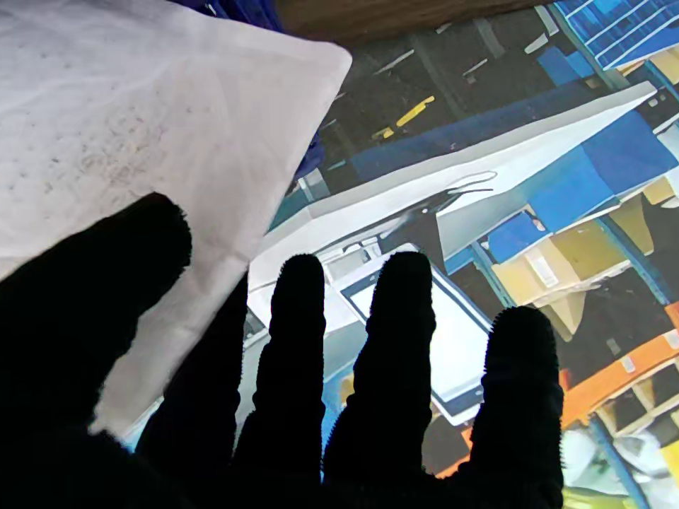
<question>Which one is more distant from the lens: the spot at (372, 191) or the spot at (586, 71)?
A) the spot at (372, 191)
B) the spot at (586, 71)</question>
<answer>B</answer>
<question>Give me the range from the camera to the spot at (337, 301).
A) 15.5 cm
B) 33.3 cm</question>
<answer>B</answer>
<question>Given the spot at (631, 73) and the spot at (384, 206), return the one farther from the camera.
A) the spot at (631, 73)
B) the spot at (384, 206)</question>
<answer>A</answer>
